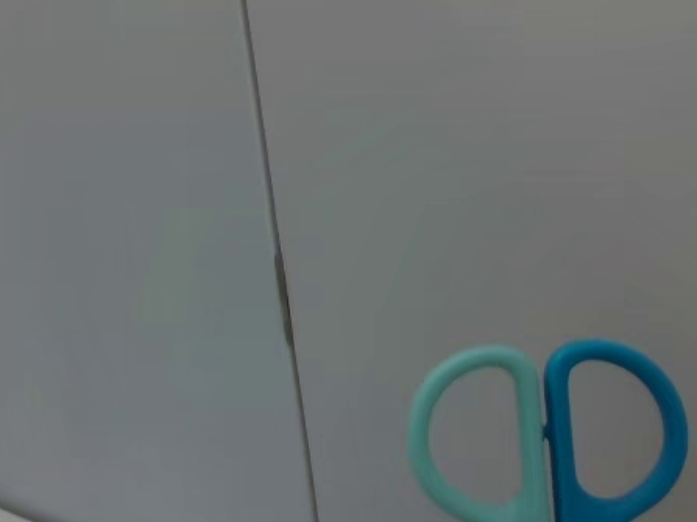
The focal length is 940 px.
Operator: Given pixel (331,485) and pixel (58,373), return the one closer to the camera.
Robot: pixel (331,485)
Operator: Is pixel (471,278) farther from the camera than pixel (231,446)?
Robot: no
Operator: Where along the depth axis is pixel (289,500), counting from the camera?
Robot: 50.8 centimeters
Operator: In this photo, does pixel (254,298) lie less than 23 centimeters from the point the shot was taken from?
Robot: no
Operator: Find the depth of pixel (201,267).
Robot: 51.5 centimeters
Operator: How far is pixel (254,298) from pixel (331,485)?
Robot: 10.4 centimeters
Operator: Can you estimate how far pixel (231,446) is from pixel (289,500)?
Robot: 4.9 centimeters
